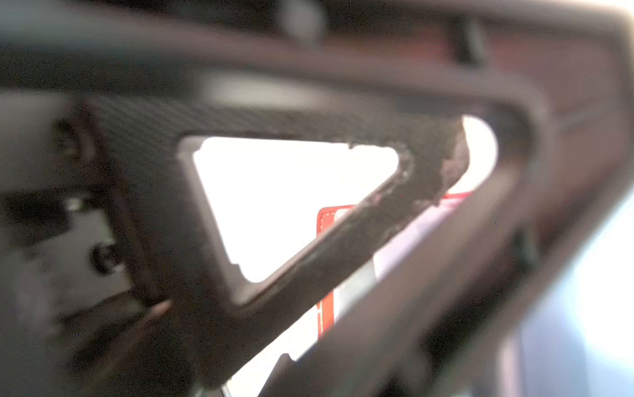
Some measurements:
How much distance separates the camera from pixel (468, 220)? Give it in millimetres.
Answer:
30
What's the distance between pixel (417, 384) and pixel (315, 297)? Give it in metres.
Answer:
0.042
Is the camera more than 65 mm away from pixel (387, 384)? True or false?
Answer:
False
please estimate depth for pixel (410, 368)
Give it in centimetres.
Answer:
2.7
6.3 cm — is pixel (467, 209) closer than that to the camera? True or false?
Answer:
True
